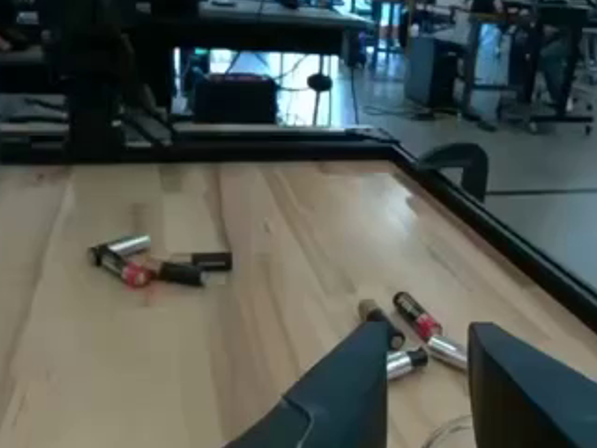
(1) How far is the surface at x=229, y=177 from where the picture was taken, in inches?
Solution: I'd estimate 27.7in.
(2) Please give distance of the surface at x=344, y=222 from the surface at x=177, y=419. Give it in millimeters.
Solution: Estimated: 306mm.
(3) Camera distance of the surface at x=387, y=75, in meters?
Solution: About 5.069m.
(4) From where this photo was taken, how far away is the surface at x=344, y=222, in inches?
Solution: Maybe 23.4in.
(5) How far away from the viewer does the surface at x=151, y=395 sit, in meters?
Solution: 0.346m, roughly.
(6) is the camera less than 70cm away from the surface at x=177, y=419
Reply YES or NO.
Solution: YES.
